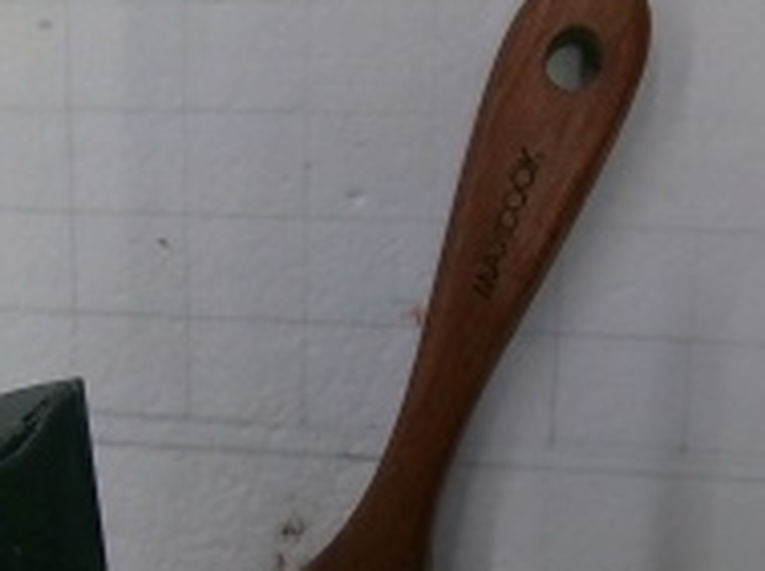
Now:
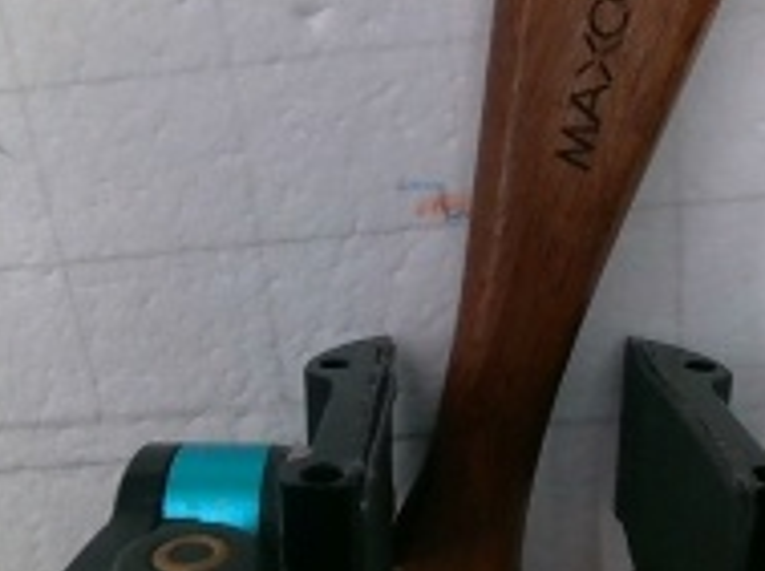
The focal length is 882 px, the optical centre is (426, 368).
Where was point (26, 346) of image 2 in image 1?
[153, 364]
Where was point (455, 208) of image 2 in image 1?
[422, 317]
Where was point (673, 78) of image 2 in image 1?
[544, 256]
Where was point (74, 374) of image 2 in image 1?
[178, 386]
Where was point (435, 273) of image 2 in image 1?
[406, 355]
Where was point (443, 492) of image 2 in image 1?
[387, 484]
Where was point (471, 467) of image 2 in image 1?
[406, 471]
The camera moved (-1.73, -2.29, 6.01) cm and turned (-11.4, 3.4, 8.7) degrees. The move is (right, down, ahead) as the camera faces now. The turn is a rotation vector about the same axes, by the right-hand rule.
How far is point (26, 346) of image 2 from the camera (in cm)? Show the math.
In image 1: (153, 364)
Lens distortion: small
With the camera's turn undone = (153, 364) rotated by (11.4, -3.4, -8.7) degrees = (79, 232)
Shift in y = 232 - 346 = -114 px
Pixels from centre = 232 - 368 = -136 px
Depth = (focal length · move down - pixels from centre · move ahead) / shift = (882 · (-2.29) - (-136) · 6.01) / (-114) = (-2019.78 - (-817.36)) / (-114) = -1202.42 / (-114) = 10.5 cm
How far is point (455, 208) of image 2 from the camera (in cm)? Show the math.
In image 1: (422, 317)
Lens distortion: small
With the camera's turn undone = (422, 317) rotated by (11.4, -3.4, -8.7) degrees = (347, 142)
Shift in x = 347 - 455 = -108 px
Pixels from centre = 347 - 426 = -79 px
Depth = (focal length · move right - pixels from centre · move ahead) / shift = (882 · (-1.73) - (-79) · 6.01) / (-108) = (-1525.86 - (-474.79)) / (-108) = -1051.07 / (-108) = 9.7 cm
